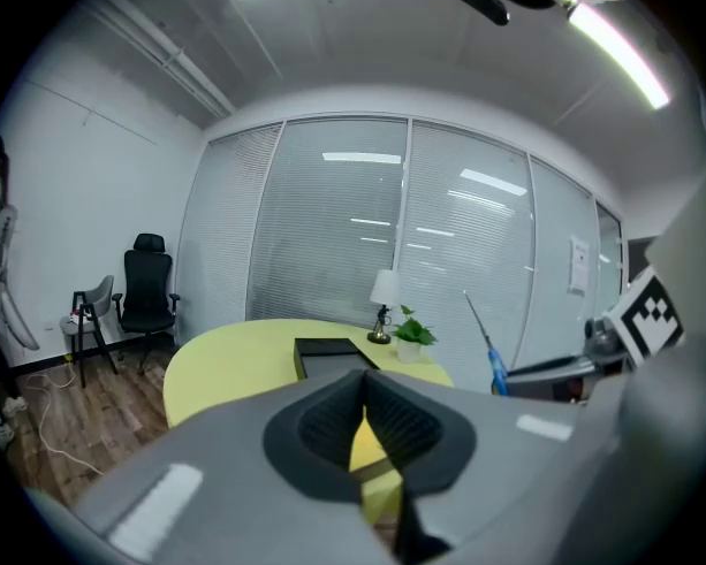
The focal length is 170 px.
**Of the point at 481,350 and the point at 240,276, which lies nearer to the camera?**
the point at 481,350

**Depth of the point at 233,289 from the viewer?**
126.8 centimeters

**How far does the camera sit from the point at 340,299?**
115.3 centimeters

